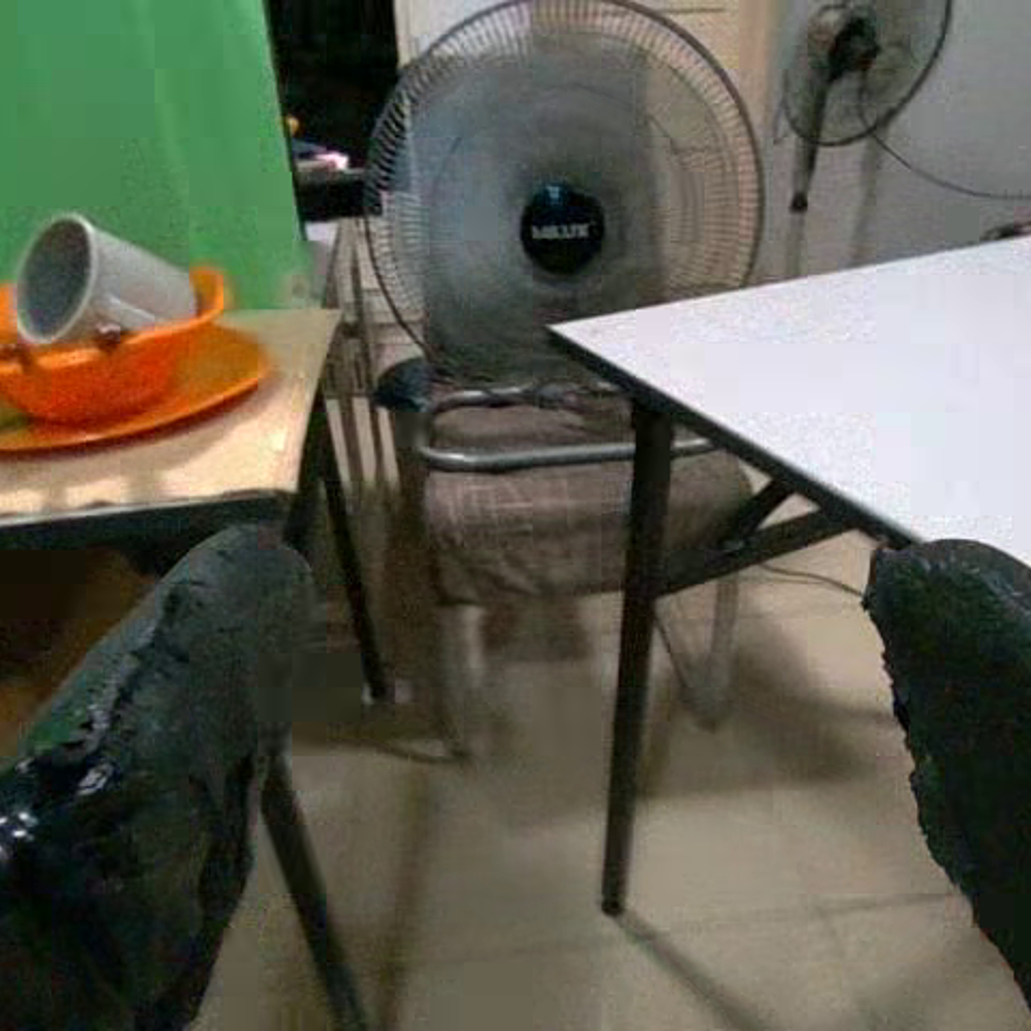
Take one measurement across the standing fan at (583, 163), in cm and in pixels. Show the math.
Real span ≈ 42.8 cm
Edges: (377, 276), (732, 83)
Apparent span = √((732 - 377)² + (276 - 83)²) = 404 px
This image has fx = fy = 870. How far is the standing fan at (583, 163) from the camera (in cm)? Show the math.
Distance = focal length · real span / apparent span = 870 · 42.8 / 404 = 92.2 cm
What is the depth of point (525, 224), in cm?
92.0
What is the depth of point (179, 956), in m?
0.069
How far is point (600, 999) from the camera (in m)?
0.822
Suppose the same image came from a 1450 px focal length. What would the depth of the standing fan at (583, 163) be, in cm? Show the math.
Distance = focal length · real span / apparent span = 1450 · 42.8 / 404 = 153.6 cm
